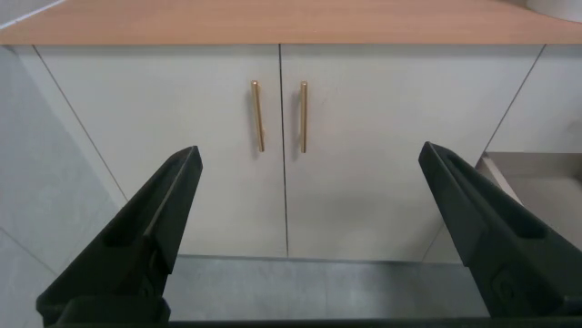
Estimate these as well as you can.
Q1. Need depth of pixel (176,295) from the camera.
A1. 34.6 inches.

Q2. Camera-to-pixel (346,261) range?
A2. That's 36.5 inches.

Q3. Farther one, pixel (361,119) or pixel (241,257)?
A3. The more distant is pixel (241,257).

